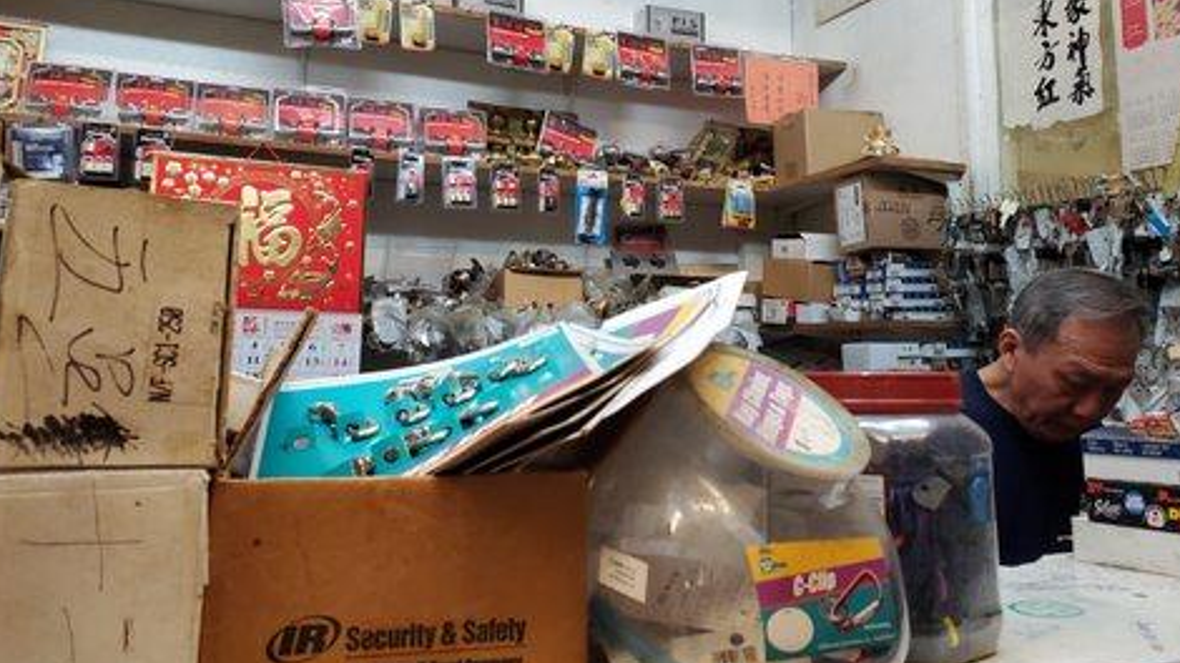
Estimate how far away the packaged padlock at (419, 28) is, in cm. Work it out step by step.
Opposite edges: (417, 0), (417, 50)
True span ≈ 15.7 cm
Span in pixels = 50 − 0 = 50 px
Focal length ≈ 970 px
Depth = focal length × true span ÷ span in pixels = 970 × 15.7 ÷ 50 = 304.6 cm
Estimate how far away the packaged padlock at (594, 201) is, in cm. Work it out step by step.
Opposite edges: (592, 167), (590, 243)
True span ≈ 24.6 cm
Span in pixels = √((592 − 590)² + (243 − 167)²) = 76 px
Depth = focal length × true span ÷ span in pixels = 970 × 24.6 ÷ 76 = 314.0 cm
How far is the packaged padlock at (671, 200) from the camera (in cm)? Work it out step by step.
Opposite edges: (671, 179), (671, 222)
True span ≈ 14.4 cm
Span in pixels = 222 − 179 = 43 px
Depth = focal length × true span ÷ span in pixels = 970 × 14.4 ÷ 43 = 324.8 cm
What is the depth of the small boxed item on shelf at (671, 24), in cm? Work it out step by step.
Opposite edges: (638, 19), (706, 28)
True span ≈ 25.4 cm
Span in pixels = √((706 − 638)² + (28 − 19)²) = 69 px
Depth = focal length × true span ÷ span in pixels = 970 × 25.4 ÷ 69 = 357.1 cm
